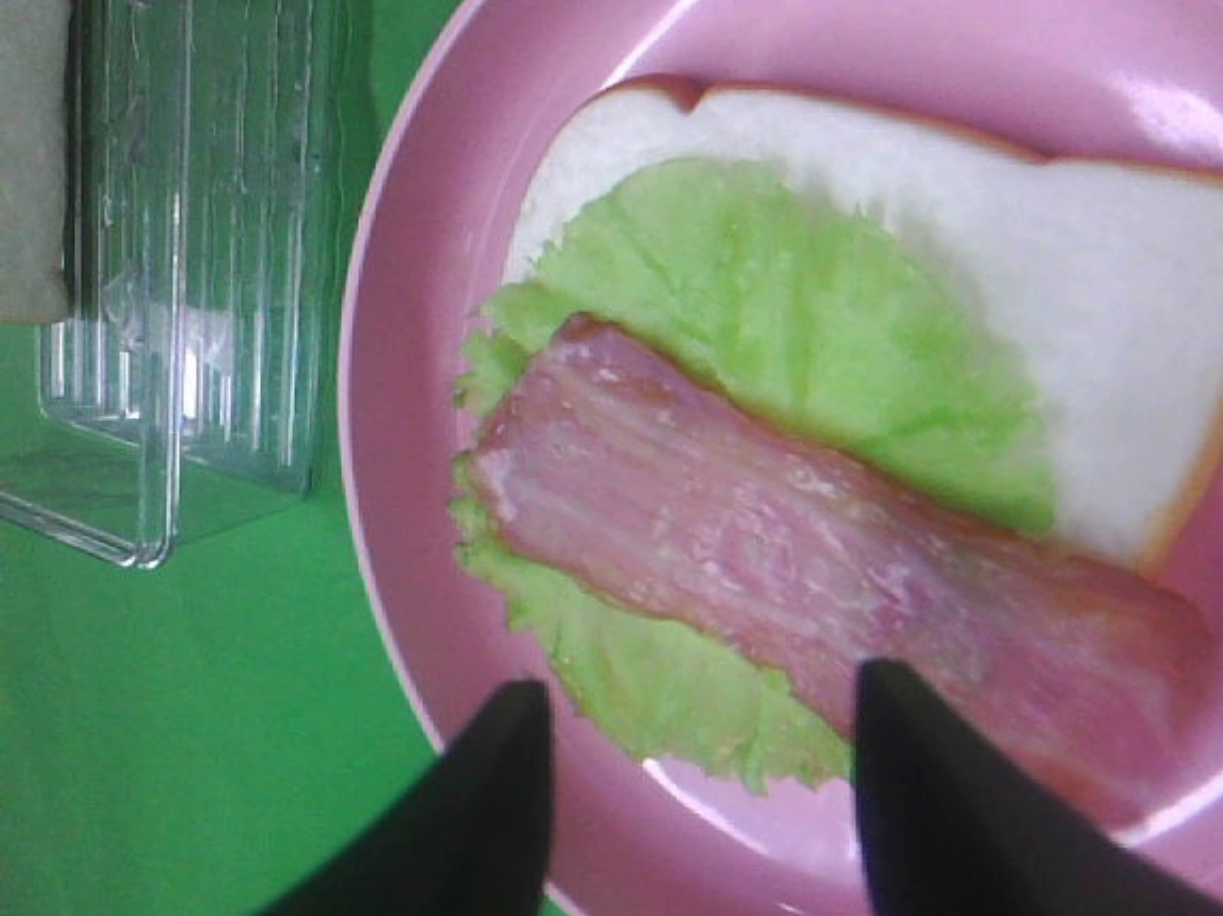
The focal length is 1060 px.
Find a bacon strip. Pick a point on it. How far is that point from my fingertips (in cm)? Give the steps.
Where the fingertips would meet: at (683, 747), depth ≈ 12.0 cm
Bacon strip: at (620, 472), depth ≈ 19.4 cm
Ahead = object depth − fingertip depth = 19.4 − 12.0 = 7.4 cm
Right of the fingertips ≈ -1.1 cm
Down from the fingertips ≈ -3.1 cm
Straight-line distance = √(ahead² + right² + down²) = √(7.4² + (-1.1)² + (-3.1)²) = 8.1 cm
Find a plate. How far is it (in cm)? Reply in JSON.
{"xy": [728, 893], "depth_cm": 21.1}
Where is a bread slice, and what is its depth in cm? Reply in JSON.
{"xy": [1132, 276], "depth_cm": 15.2}
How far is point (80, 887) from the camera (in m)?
0.36
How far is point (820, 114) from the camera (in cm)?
17.3
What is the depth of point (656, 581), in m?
0.20
